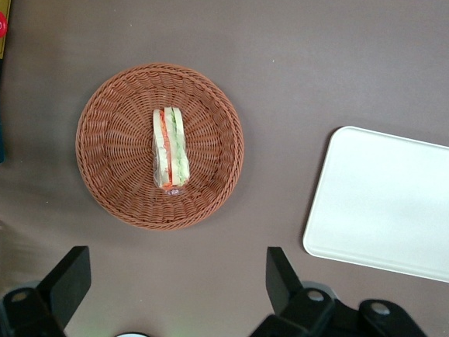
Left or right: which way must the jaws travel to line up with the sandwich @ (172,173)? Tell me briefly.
Left, I think.
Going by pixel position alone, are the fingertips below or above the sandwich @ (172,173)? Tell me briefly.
In the shot, the fingertips are below the sandwich @ (172,173).
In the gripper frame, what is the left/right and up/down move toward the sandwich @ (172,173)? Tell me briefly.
It's 33mm left and 27mm down.
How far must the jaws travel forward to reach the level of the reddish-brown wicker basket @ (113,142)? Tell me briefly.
409mm.
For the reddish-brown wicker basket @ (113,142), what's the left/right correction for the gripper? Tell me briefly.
153mm left, roughly.
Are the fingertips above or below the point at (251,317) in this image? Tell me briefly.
In the image, the fingertips are above the point at (251,317).
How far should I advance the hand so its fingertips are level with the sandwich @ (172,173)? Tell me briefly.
About 301mm along the axis.
